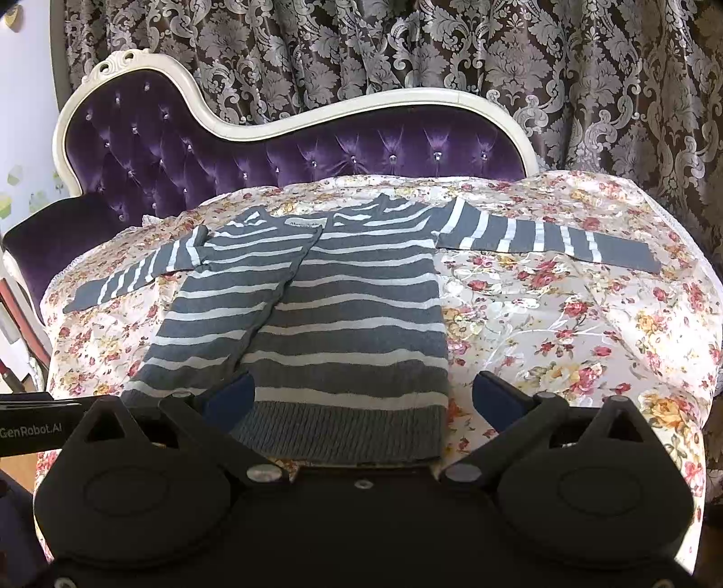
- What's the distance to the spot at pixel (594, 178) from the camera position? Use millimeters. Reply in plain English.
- The camera sees the spot at pixel (594, 178) at a depth of 546mm.
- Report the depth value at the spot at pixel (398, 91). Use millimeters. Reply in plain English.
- The distance from the camera to the spot at pixel (398, 91) is 635mm.
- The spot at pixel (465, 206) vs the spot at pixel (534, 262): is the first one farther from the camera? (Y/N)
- Y
